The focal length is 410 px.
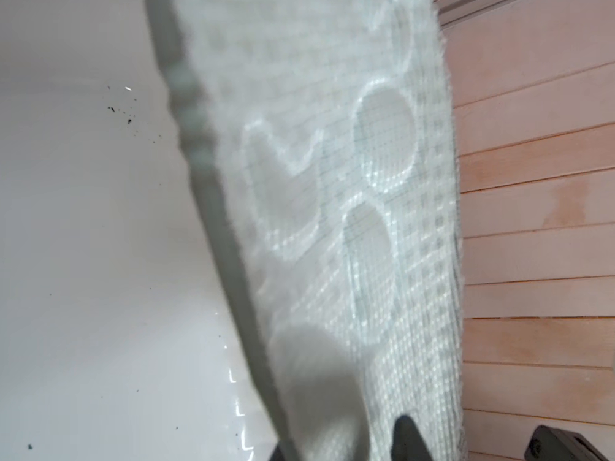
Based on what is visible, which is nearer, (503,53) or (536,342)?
(503,53)

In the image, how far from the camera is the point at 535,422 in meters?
0.591

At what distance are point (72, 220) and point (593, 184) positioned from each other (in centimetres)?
57.2

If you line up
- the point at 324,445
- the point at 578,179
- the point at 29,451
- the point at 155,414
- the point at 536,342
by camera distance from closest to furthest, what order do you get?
1. the point at 324,445
2. the point at 29,451
3. the point at 155,414
4. the point at 578,179
5. the point at 536,342

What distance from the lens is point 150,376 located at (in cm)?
23.7

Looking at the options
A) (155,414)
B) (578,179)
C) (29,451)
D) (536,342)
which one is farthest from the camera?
(536,342)

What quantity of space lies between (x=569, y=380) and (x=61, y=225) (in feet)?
2.058

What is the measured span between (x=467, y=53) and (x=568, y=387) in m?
0.470

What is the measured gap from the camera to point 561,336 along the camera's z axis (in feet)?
1.813

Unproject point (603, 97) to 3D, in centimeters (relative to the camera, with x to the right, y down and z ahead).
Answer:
(38.0, -16.0, 47.8)

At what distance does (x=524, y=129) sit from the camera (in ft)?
1.774

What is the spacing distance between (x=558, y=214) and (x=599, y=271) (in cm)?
8.6

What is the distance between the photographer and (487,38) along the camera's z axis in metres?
0.548

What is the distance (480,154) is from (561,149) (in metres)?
0.109

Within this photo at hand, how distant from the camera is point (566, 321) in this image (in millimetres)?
546

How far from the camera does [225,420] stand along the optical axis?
0.270 m

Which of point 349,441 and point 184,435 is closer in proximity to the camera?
point 349,441

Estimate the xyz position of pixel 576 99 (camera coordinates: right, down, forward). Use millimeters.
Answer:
(355, -161, 496)

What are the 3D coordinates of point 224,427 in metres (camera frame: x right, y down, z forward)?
(-0.049, 0.112, 0.269)

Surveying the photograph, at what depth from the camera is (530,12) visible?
51.0 centimetres

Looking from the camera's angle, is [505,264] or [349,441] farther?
[505,264]

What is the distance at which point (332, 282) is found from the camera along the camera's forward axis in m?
0.078
